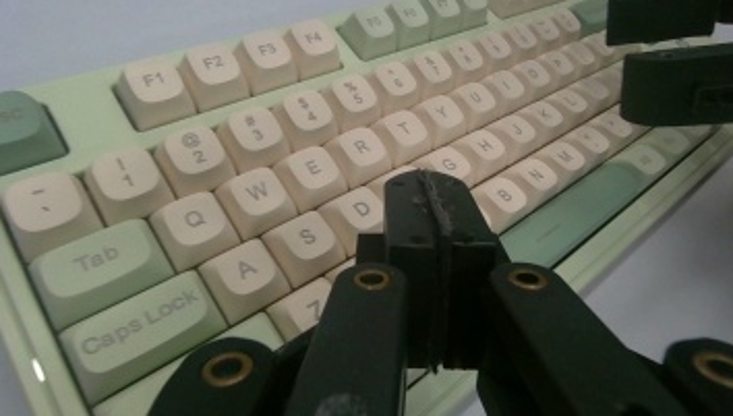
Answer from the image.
<question>Estimate depth: the keyboard near 278,129.
(a) 27cm
(b) 14cm</question>
<answer>b</answer>
<question>Estimate depth: the point at 319,278.
(a) 6cm
(b) 12cm
(c) 25cm</question>
<answer>b</answer>
<question>Estimate depth: the point at 357,342. (Unit: cm) No need to be exact.</question>
<answer>6cm</answer>
<question>Estimate depth: the point at 709,232.
(a) 37cm
(b) 120cm
(c) 67cm
(d) 21cm</question>
<answer>d</answer>
